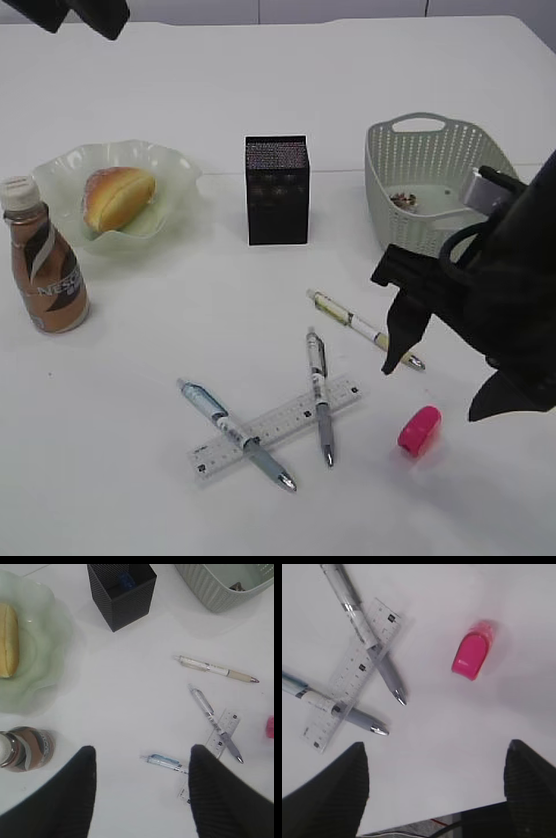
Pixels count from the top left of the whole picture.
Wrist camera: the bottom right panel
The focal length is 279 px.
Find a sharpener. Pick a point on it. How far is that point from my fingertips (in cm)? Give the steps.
Where the fingertips would meet: pixel (434, 749), depth ≈ 12.1 cm
Sharpener: pixel (471, 657), depth ≈ 18.2 cm
Forward = object depth - fingertip depth = 18.2 - 12.1 = 6.1 cm
Right of the fingertips ≈ 2.4 cm
Down from the fingertips ≈ -4.7 cm
Straight-line distance = √(forward² + right² + down²) = √(6.1² + 2.4² + (-4.7)²) = 8.1 cm
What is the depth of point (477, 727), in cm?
23.7
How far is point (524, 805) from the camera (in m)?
0.098
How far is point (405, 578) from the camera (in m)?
0.212
